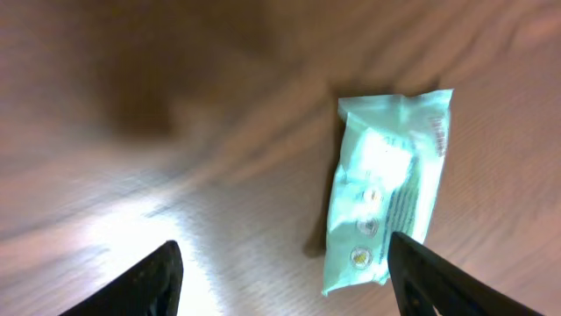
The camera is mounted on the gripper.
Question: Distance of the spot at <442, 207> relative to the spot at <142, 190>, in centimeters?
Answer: Roughly 22.3 cm in a straight line.

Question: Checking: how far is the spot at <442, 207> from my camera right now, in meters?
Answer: Roughly 0.231 m.

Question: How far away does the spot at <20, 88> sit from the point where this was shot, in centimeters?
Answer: Roughly 11.6 cm.

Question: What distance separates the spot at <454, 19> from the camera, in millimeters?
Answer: Somewhere near 186 mm.

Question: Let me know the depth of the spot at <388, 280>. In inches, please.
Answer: 9.1 in or so.

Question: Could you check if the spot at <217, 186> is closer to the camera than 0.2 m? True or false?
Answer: true

